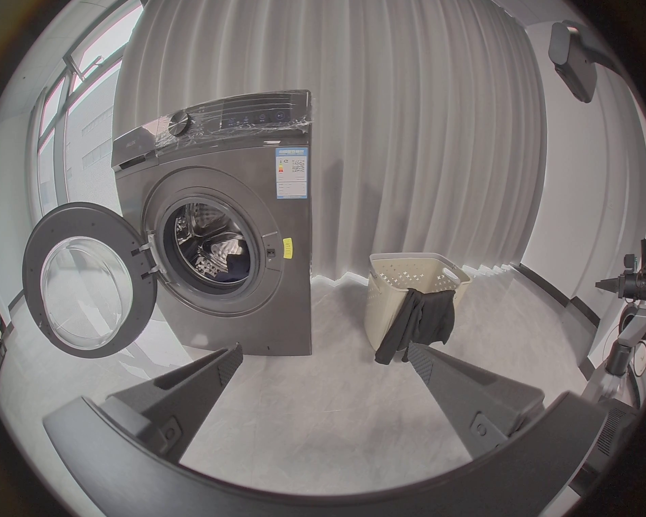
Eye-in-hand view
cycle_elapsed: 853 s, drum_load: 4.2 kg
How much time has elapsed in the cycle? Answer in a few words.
853 s
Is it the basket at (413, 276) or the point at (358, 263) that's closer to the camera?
The basket at (413, 276).
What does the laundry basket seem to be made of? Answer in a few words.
Light-coloured plastic
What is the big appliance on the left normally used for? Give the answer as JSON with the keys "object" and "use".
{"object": "washing machine", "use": "washing clothes"}
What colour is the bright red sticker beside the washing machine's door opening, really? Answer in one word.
Yellow
